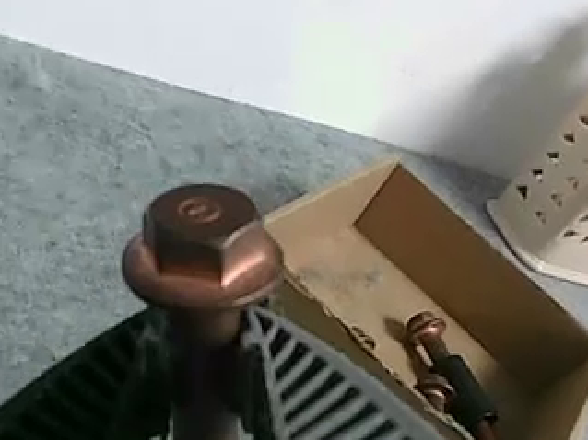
Estimate how far from the lens the bolt @ [199, 264] is. In inches, please.
4.1 inches

Estimate how far from the lens the surface at [548, 266] is. In inches, please.
23.2 inches

Estimate how far from the lens the surface at [74, 380] is. In inches, please.
4.1 inches

Estimate how far from the lens the surface at [74, 52] is. In inches, please.
17.8 inches

